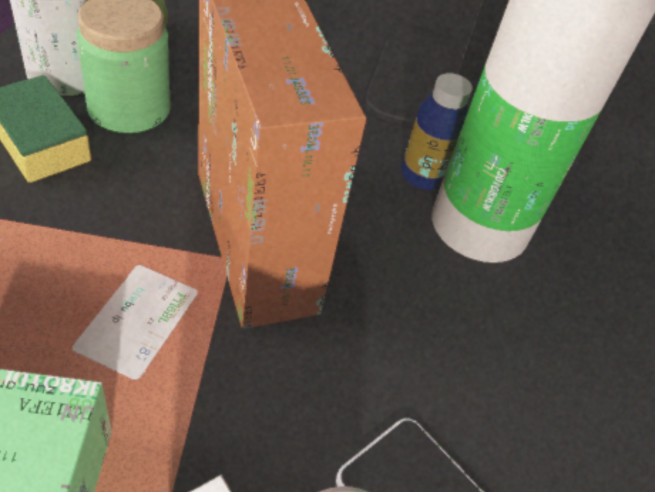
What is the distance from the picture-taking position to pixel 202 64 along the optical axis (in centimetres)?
51.7

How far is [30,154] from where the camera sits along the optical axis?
1.862 feet

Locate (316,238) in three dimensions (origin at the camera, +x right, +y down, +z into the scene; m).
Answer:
(-0.007, -0.005, 0.470)

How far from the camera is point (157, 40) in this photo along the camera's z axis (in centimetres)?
58.9

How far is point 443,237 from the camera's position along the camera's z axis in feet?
2.00

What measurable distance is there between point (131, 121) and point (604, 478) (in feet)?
1.55

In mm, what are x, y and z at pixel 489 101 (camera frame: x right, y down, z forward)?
(115, -103, 508)

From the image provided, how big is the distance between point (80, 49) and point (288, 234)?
0.27 metres

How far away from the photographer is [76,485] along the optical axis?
387 millimetres

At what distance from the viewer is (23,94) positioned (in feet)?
1.98

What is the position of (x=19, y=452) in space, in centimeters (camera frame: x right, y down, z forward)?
(-16.5, 11.0, 37.9)

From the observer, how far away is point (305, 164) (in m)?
0.41

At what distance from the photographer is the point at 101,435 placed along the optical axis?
17.07 inches

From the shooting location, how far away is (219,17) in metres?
0.44
